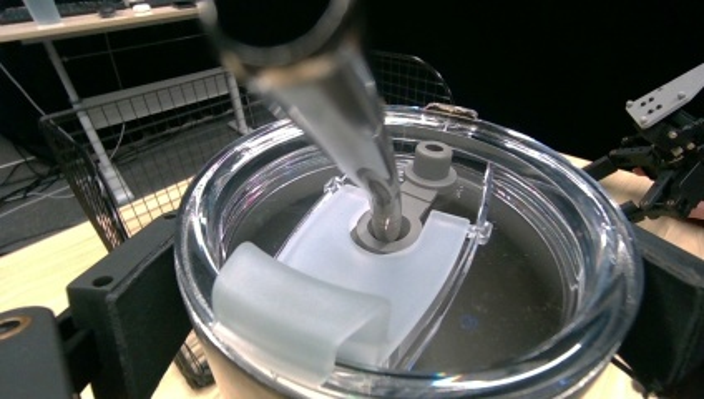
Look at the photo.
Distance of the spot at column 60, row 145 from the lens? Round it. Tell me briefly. Looks like 29 cm.
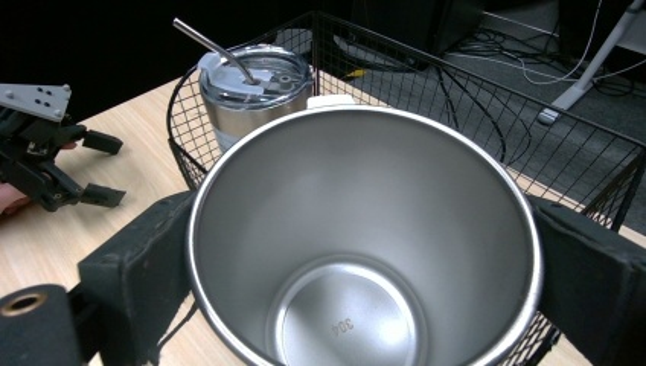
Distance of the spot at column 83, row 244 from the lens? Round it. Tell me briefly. Looks like 36 cm.
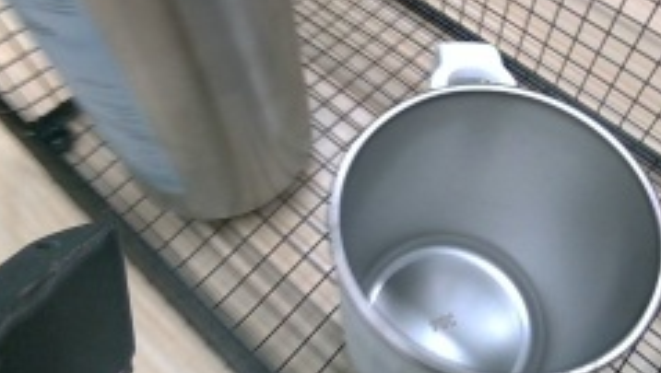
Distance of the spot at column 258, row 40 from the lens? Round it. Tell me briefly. Looks like 19 cm.
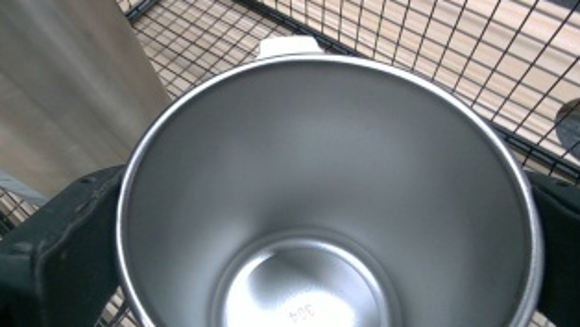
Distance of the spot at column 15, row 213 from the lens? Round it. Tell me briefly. Looks like 21 cm.
